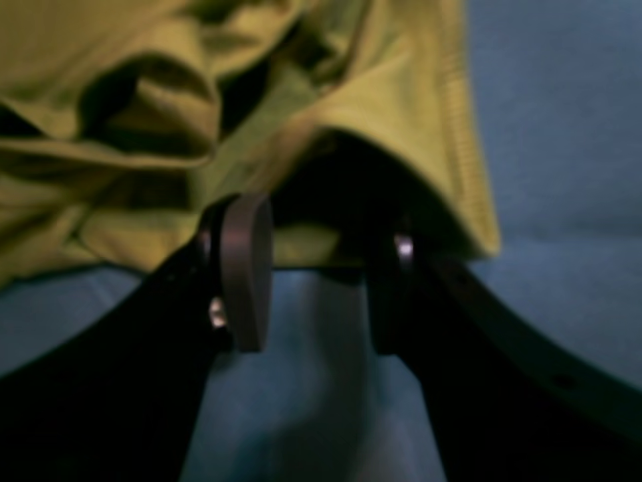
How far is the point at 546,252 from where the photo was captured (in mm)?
115

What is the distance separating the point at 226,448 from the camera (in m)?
0.138

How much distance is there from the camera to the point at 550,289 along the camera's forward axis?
11.4 cm

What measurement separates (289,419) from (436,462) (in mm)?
51

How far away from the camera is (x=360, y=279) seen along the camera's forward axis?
12.9 cm

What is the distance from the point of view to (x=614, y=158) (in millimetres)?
112

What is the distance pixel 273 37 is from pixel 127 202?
8.4 centimetres

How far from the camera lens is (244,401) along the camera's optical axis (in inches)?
5.42

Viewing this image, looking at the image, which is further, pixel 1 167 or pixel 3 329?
pixel 3 329

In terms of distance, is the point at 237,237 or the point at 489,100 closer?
the point at 237,237

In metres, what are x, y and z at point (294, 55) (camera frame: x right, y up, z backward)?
(-0.009, 0.064, -0.126)

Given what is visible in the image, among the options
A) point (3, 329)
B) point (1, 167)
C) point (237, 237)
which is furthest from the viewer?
point (3, 329)

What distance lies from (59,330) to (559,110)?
214 millimetres

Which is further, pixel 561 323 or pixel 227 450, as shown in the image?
pixel 227 450

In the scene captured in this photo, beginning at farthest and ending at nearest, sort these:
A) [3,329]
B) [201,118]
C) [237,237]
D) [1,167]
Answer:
[3,329], [1,167], [201,118], [237,237]

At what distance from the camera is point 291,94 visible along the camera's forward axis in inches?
5.15

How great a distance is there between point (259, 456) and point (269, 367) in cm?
3.2

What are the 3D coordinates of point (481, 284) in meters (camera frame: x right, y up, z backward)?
(0.033, -0.009, -0.077)

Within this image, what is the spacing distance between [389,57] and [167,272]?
96 mm

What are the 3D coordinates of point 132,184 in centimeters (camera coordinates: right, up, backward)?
(-7.4, 2.2, -14.1)

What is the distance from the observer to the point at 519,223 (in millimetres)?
117

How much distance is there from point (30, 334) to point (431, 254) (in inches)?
7.21

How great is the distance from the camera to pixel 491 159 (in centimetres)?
12.1
